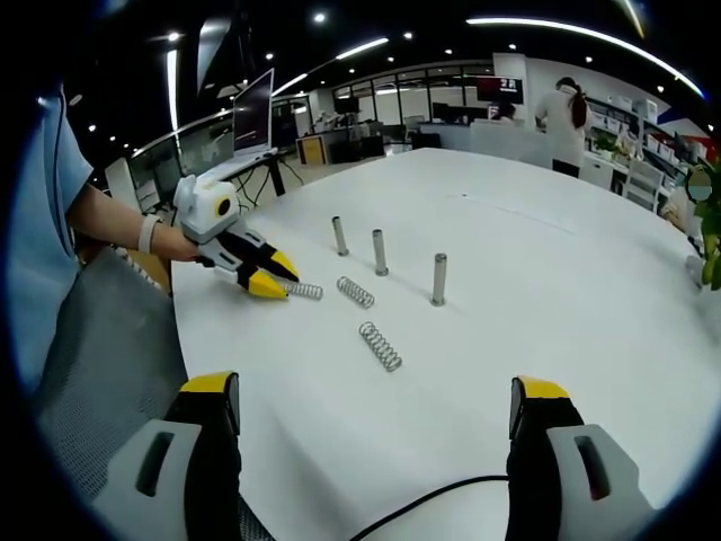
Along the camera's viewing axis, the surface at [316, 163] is 4.6 meters out.
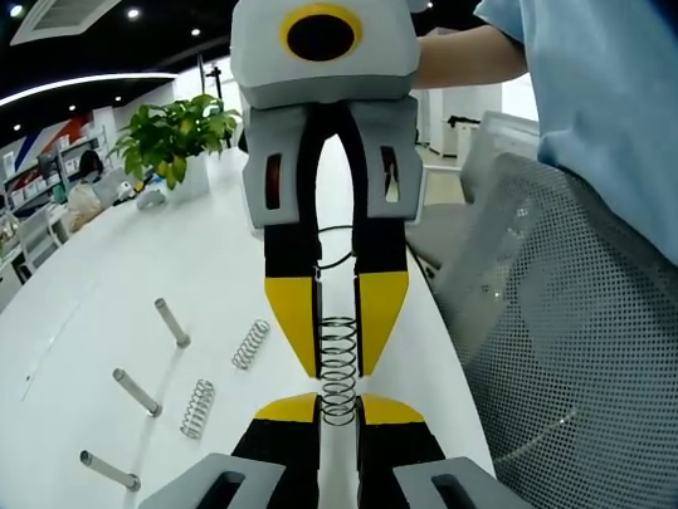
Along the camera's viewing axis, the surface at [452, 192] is 2.6 meters out.
